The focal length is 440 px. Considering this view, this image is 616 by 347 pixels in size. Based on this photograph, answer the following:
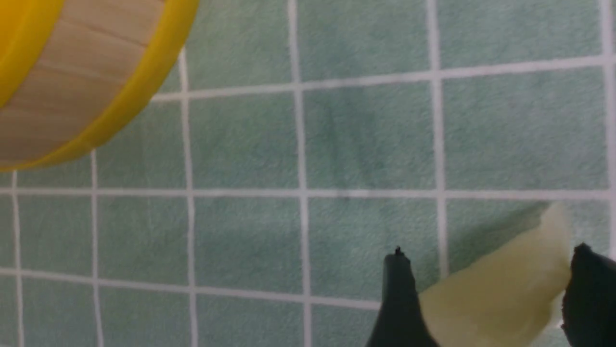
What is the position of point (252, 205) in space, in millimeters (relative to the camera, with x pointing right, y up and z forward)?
(-25, -9, 167)

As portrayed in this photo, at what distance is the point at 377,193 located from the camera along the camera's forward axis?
0.498 ft

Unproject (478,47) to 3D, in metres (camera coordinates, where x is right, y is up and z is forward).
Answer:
(0.052, 0.043, 0.141)

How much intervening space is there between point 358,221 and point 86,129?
112 mm

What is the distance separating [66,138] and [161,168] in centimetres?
3.7

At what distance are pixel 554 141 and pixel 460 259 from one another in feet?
0.152

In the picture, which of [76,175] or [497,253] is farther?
[76,175]

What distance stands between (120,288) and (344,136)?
11.7cm

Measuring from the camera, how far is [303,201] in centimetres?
16.0

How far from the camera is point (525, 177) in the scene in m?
0.137

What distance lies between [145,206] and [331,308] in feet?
0.289

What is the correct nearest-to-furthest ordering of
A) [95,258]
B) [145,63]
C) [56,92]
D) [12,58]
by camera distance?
[12,58] < [56,92] < [145,63] < [95,258]

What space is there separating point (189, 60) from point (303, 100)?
2.06 inches

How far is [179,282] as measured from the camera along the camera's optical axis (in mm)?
178

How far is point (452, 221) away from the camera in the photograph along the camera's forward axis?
14.4cm

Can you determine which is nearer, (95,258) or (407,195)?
(407,195)

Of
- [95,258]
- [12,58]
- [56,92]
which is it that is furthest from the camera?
[95,258]

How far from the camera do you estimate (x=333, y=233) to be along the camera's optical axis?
157 mm

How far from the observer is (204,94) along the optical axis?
0.570 feet

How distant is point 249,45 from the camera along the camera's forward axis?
0.550 ft

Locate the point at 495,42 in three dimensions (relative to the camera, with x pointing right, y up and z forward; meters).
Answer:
(0.057, 0.044, 0.139)

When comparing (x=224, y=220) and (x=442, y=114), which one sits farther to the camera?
(x=224, y=220)

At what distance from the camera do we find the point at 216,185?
6.77 inches
